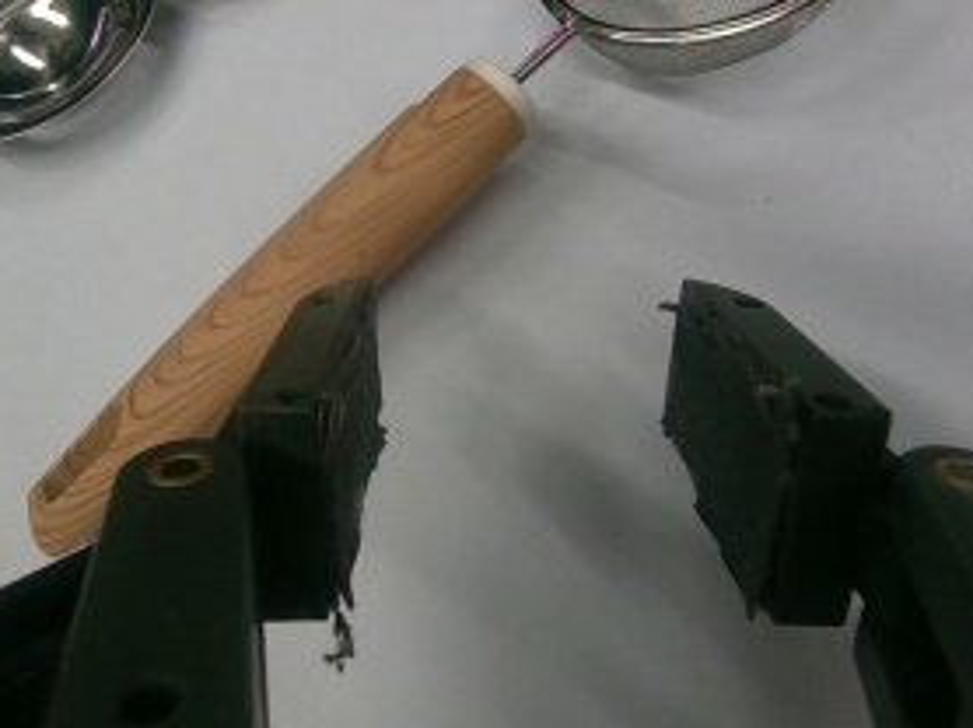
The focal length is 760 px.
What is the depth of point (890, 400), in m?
0.127
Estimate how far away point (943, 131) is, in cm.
14.4
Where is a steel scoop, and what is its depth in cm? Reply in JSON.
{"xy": [36, 36], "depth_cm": 20.8}
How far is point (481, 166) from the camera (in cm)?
14.1
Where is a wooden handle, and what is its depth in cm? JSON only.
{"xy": [428, 159], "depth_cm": 13.8}
